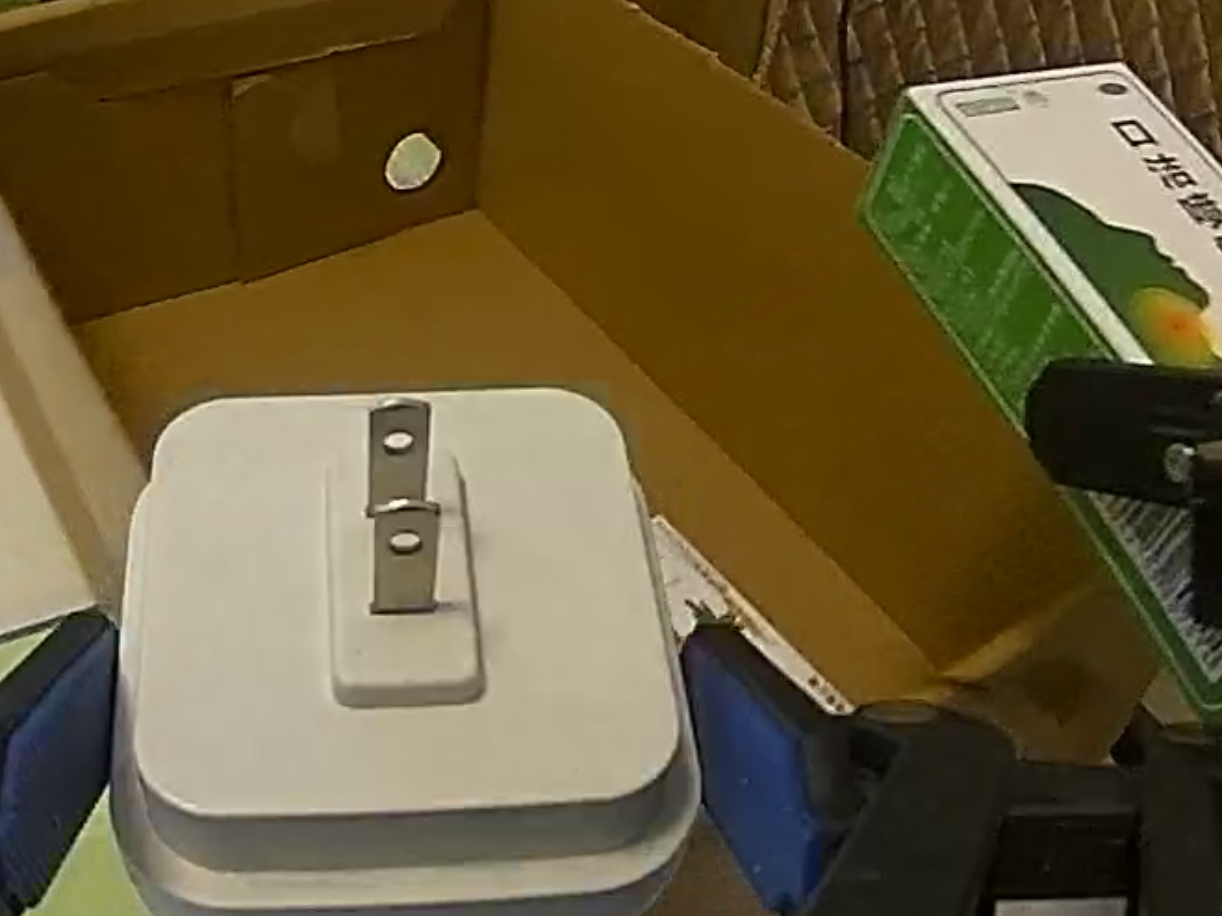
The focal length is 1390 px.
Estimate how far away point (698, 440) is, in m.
0.469
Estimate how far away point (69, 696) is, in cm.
12.3
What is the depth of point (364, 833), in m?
0.122
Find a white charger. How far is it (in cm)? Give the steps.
Position in the image: (397, 685)
Endpoints: (119, 679), (674, 660)
Apparent span = sqrt((674 - 119)^2 + (679 - 660)^2) = 555 px
Physical span ≈ 5.5 cm
Distance from the camera = focal length * physical span / apparent span = 1390 * 5.5 / 555 = 13.8 cm
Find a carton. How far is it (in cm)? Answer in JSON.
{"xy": [1057, 216], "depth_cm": 20.2}
